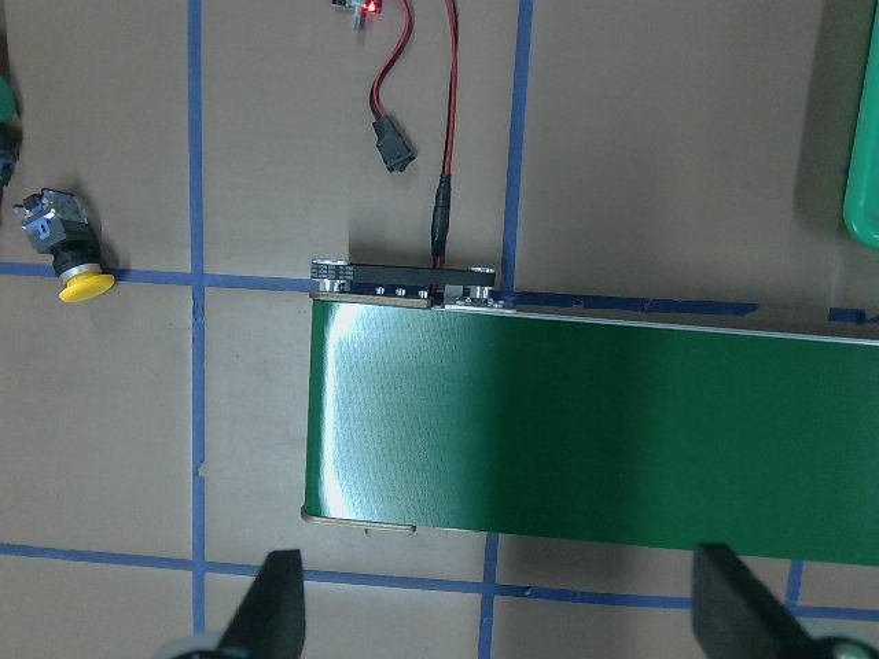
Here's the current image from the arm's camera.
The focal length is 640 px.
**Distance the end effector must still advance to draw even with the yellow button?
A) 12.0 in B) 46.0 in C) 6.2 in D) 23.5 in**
A

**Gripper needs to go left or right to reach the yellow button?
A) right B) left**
B

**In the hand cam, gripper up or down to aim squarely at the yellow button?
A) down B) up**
B

